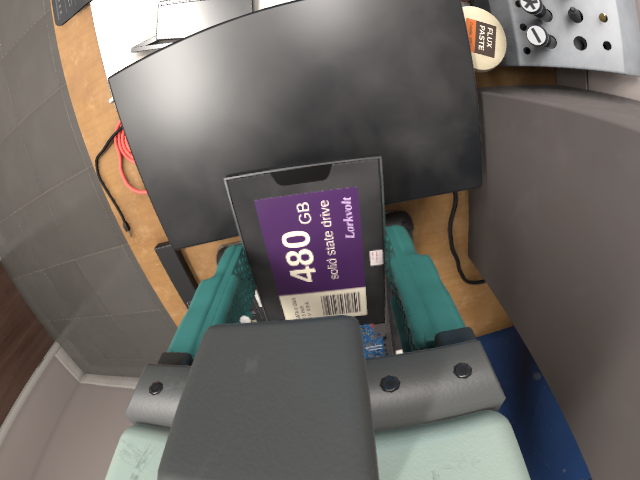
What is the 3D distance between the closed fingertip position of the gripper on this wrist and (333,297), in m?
0.03

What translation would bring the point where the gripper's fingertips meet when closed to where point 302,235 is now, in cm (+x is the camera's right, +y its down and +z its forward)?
(-0.7, -1.2, -1.1)

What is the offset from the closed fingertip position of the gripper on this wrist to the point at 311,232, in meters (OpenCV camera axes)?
(-0.002, -0.013, -0.012)

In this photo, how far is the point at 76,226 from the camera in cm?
117.8

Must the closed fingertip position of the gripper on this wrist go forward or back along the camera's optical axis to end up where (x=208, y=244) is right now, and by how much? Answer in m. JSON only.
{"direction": "forward", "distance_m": 0.195}

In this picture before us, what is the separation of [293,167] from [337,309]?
85mm

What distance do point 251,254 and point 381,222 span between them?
67 millimetres

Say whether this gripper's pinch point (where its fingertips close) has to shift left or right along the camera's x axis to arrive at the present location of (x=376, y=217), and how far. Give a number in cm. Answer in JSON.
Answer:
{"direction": "right", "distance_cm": 2.9}

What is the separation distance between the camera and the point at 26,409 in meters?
1.17

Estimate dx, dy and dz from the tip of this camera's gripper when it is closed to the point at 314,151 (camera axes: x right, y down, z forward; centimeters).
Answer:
(-0.1, -5.9, 0.8)

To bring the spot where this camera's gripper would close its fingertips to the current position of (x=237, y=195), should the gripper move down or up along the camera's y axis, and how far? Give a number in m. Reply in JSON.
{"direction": "up", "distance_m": 0.030}

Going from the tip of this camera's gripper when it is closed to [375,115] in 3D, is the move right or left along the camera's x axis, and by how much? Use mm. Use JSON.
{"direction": "right", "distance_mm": 32}

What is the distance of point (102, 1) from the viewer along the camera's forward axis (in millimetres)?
199

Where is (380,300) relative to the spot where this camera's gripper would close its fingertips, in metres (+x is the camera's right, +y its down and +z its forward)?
(0.036, 0.025, 0.010)

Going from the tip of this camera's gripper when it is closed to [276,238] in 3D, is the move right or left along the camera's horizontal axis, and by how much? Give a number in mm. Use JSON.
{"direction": "left", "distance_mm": 20}

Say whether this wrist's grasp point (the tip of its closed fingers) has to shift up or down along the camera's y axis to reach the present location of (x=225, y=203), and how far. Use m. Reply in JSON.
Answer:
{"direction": "up", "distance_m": 0.032}

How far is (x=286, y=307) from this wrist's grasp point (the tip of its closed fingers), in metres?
0.04

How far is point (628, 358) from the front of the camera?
0.09m

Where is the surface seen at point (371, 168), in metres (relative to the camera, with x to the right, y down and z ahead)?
(0.023, -0.032, 0.130)

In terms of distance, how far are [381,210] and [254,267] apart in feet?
0.23
